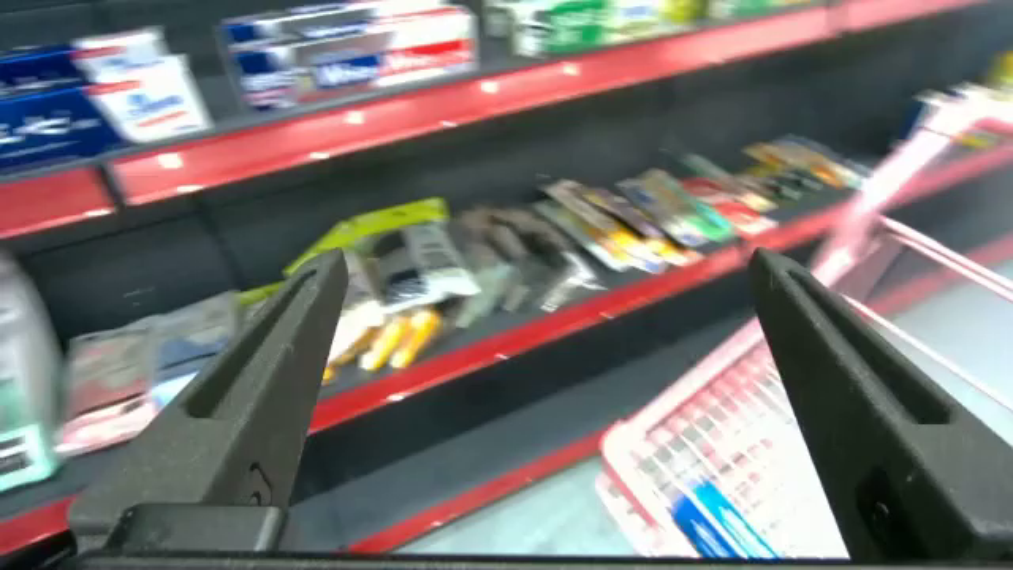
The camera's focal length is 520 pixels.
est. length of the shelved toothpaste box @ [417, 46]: 23.1cm.
